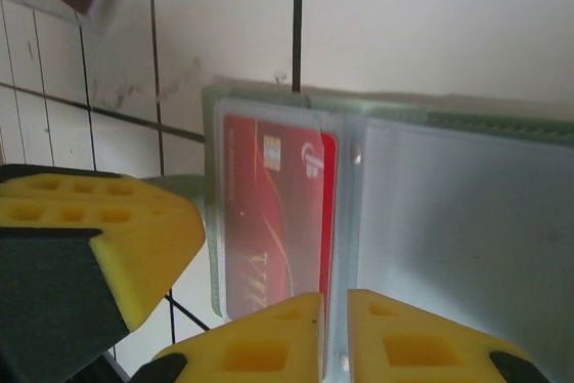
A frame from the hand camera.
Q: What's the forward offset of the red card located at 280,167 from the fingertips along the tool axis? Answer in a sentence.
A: The forward offset of the red card located at 280,167 from the gripper's fingertips along the tool axis is 2.0 in.
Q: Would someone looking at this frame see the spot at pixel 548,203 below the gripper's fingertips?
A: No.
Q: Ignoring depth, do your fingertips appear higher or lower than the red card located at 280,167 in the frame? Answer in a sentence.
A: In the frame, the fingertips appear lower than the red card located at 280,167.
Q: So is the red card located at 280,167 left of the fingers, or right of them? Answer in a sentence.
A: For alignment with the red card located at 280,167, the direction of travel is left.
